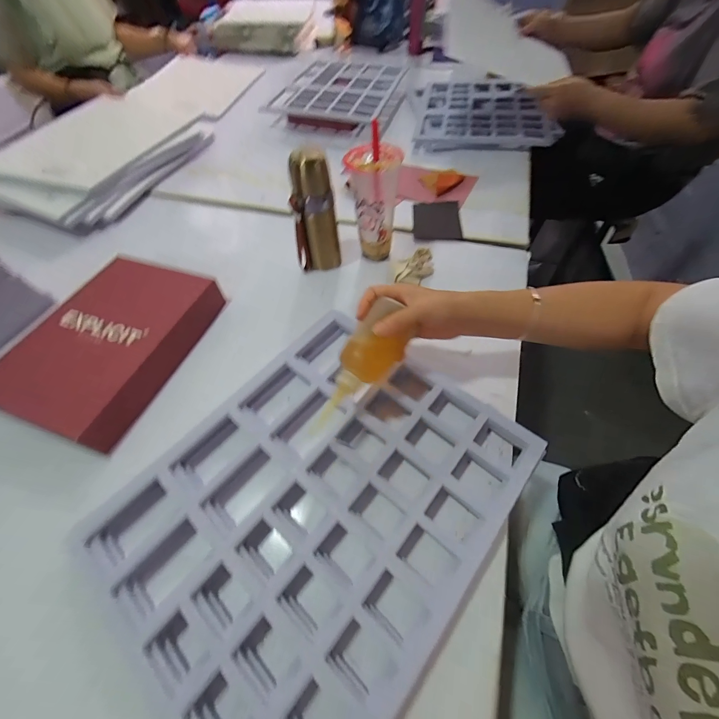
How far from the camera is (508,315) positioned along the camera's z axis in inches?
14.60

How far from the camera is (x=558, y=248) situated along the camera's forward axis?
56.25 inches

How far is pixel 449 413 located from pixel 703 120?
894 mm

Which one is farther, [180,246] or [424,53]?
[424,53]

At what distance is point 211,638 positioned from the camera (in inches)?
11.58

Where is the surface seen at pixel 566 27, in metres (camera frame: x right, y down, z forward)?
(0.585, -0.937, 0.928)

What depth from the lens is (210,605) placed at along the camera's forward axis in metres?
0.322

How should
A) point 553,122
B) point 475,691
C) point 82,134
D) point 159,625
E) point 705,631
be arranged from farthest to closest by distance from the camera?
point 82,134
point 553,122
point 475,691
point 159,625
point 705,631

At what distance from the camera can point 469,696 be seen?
15.16 inches

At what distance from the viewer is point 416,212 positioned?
0.718m

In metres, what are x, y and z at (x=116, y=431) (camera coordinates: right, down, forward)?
(-0.321, 0.095, 0.435)

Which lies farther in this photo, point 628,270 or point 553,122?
point 628,270

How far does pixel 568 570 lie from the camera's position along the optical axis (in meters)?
0.353

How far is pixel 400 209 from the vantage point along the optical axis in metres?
0.706

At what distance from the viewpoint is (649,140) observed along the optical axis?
82.2cm

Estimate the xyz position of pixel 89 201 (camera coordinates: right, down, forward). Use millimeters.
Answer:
(-595, -350, 724)

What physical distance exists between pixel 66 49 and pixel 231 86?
0.530 m

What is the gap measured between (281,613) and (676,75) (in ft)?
3.986

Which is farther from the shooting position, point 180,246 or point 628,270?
point 628,270

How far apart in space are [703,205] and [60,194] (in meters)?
1.984

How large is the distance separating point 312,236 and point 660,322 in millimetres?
475

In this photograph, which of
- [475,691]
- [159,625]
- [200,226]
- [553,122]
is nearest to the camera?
[159,625]

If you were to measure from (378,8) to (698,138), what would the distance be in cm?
139.2
